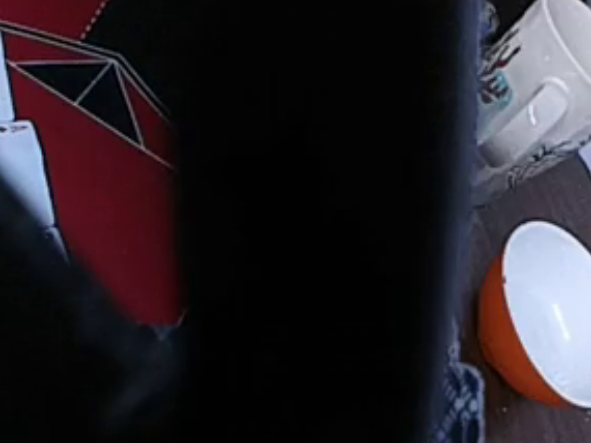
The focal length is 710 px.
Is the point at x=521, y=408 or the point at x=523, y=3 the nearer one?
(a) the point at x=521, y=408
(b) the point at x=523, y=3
a

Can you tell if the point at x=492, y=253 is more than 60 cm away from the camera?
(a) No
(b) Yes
a

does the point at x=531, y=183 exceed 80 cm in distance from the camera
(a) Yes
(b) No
b

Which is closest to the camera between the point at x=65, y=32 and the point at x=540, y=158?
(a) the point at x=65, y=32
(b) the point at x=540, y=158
a

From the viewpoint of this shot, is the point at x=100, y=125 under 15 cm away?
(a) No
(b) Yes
a

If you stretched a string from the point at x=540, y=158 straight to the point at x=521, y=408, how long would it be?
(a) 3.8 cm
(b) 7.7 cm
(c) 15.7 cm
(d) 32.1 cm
c

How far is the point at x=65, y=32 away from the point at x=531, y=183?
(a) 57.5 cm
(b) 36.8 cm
b

